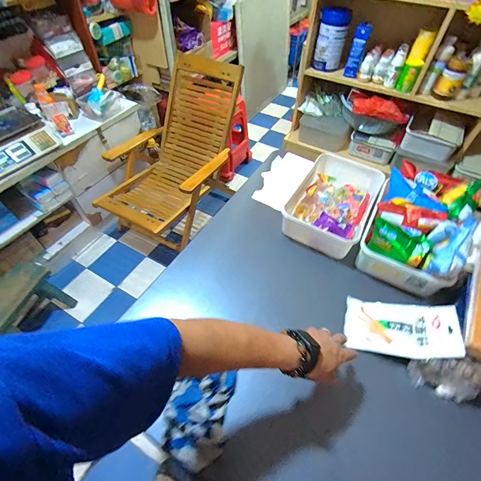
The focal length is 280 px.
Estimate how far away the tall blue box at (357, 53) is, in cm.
124.9
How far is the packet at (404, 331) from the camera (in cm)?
64.1
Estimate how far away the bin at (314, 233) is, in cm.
86.2
